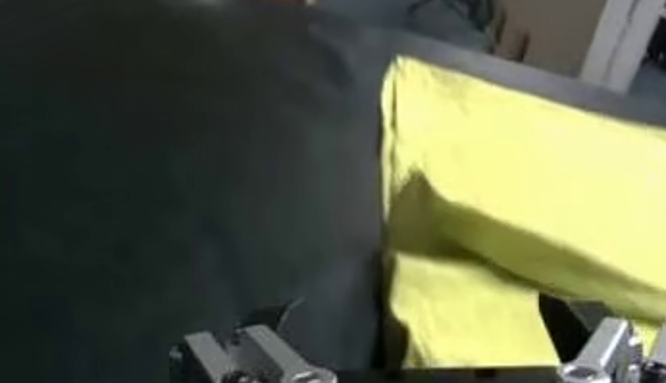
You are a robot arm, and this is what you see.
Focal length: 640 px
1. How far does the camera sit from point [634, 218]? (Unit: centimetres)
~38.0 cm
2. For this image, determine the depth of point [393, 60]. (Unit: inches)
~20.1 in
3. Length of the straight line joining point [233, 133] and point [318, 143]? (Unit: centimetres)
~5.0 cm
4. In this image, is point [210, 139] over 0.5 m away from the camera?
no
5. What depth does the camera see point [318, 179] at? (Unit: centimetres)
~35.1 cm
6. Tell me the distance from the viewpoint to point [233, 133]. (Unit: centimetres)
~37.3 cm
